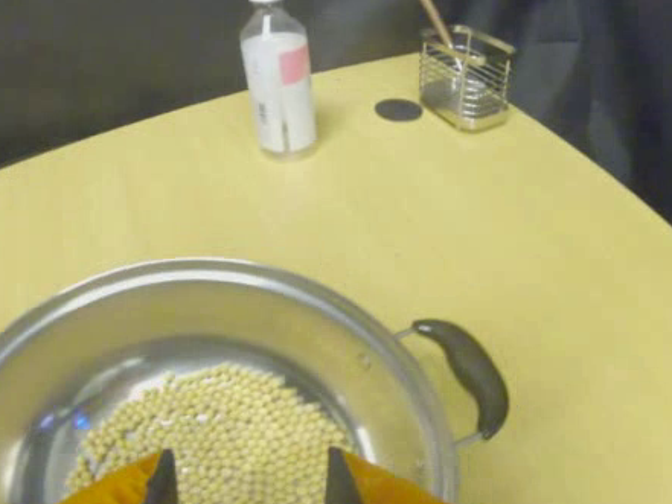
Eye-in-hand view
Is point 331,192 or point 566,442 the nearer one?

Point 566,442

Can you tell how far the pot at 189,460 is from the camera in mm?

242 millimeters

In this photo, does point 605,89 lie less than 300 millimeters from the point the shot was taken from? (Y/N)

N

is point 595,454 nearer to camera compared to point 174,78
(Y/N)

Y

